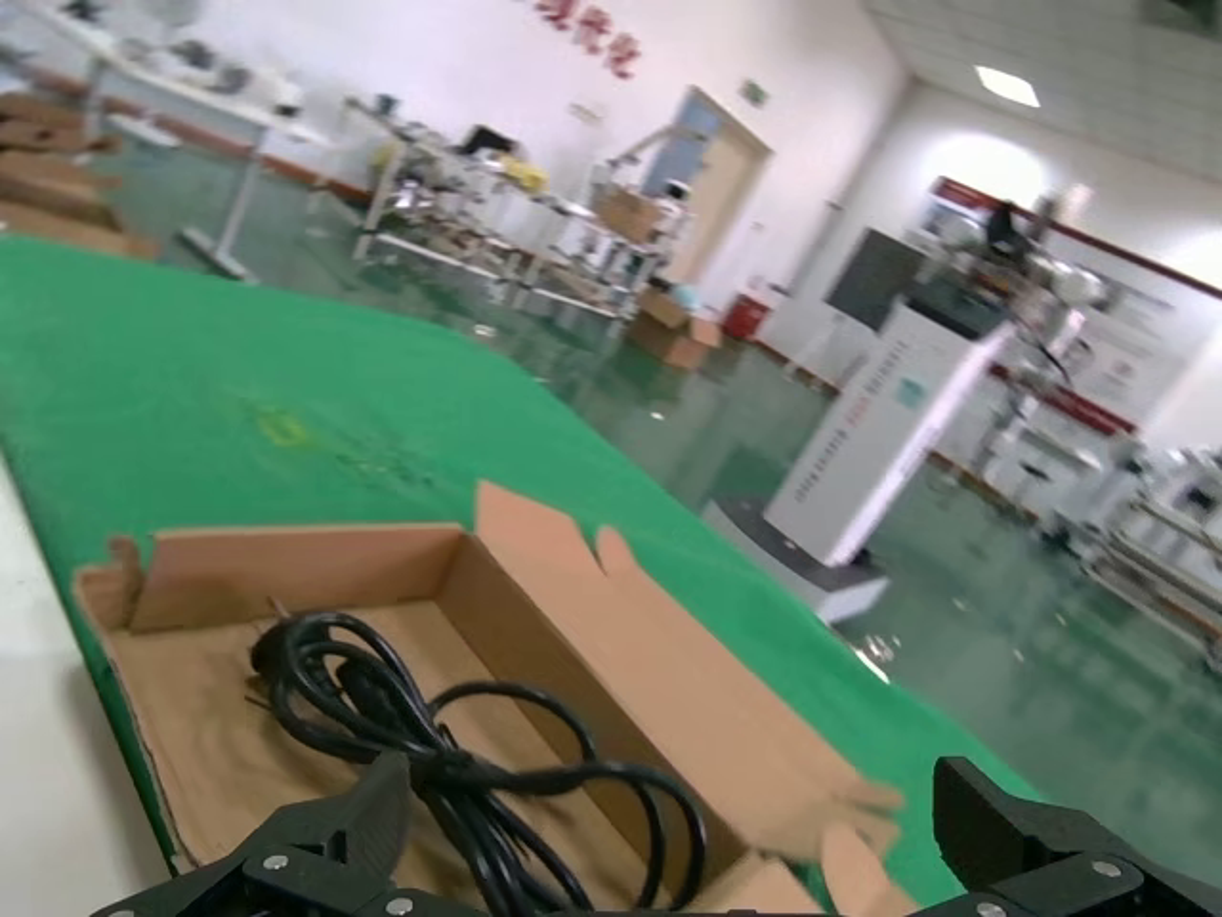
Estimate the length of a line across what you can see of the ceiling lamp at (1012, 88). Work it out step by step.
Real size: about 46.7 cm
Edges: (977, 77), (1035, 96)
Size in pixels = sqrt((1035 - 977)^2 + (96 - 77)^2) = 61 px
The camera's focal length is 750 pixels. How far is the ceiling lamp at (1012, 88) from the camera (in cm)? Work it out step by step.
Depth = focal length * real size / size in pixels = 750 * 46.7 / 61 = 574.2 cm
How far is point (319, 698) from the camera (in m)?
0.308
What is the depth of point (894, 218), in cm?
644.0
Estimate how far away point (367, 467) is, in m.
0.574
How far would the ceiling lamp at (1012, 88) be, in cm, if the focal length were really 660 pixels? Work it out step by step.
Depth = focal length * real size / size in pixels = 660 * 46.7 / 61 = 505.3 cm
